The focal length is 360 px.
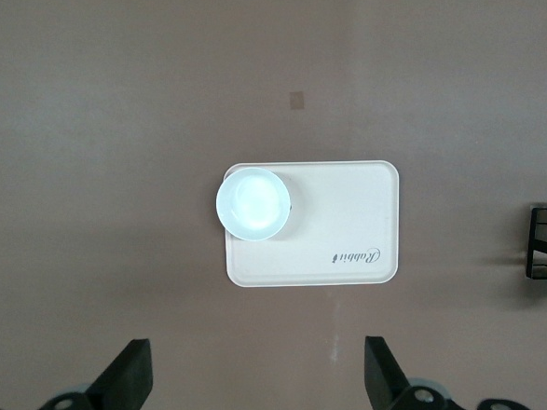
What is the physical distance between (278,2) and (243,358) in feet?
2.064

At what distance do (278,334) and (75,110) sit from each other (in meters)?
0.530

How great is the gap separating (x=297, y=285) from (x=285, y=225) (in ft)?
0.365

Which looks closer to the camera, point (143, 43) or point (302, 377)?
point (143, 43)

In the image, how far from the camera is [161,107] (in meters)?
0.622

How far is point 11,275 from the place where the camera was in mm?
653

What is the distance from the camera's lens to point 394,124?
0.622 metres

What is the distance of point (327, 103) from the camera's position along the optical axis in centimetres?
61.9

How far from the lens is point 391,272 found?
2.122 ft

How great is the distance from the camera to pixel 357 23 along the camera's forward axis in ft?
1.985

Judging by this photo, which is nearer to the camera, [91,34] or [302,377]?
[91,34]

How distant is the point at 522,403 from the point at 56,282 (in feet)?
2.953

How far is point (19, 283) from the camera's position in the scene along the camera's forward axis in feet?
2.146

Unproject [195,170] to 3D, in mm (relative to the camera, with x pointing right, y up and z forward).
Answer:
(-136, 61, 632)

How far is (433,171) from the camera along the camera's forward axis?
0.630 metres

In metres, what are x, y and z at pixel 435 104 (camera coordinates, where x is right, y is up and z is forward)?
(0.281, 0.174, 0.618)

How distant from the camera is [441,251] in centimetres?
64.4

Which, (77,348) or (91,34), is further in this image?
(77,348)

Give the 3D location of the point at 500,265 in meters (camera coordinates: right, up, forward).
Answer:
(0.417, -0.110, 0.647)

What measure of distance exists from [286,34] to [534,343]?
723 mm

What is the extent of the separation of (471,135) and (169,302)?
614mm
